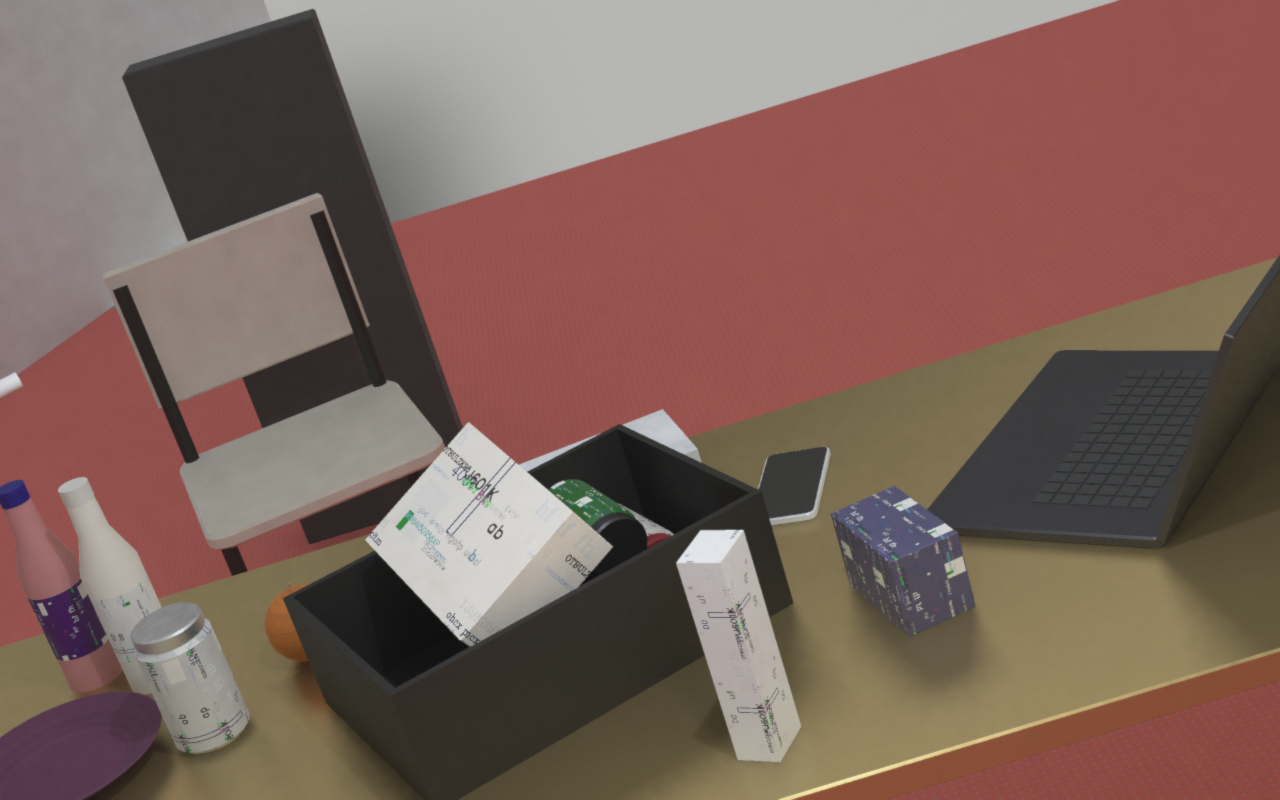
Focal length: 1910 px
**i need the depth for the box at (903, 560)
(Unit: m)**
1.62m from the camera.

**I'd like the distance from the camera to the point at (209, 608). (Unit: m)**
I'd estimate 2.08m.

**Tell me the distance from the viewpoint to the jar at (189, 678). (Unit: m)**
The depth is 1.77m.

